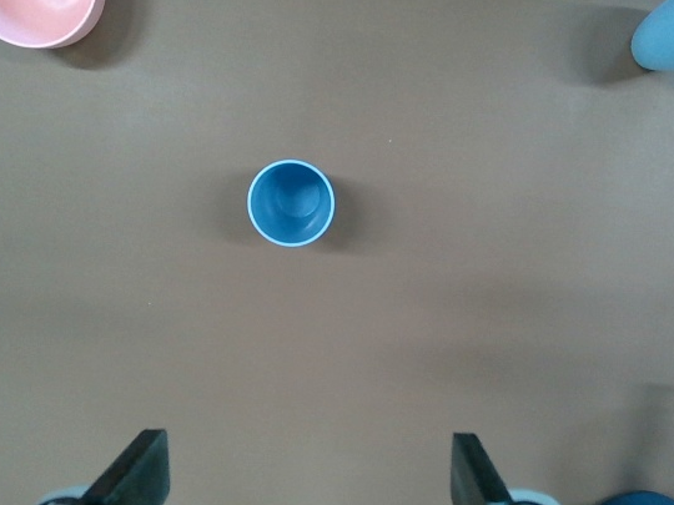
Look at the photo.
Prompt: distance camera point (377,77)
[cm] Tell me briefly.
Response: The depth is 52.0 cm.

Prompt: distance camera point (169,163)
[cm] Tell me briefly.
Response: The depth is 54.3 cm.

Prompt: distance camera point (544,385)
[cm] Tell me briefly.
Response: The depth is 58.0 cm.

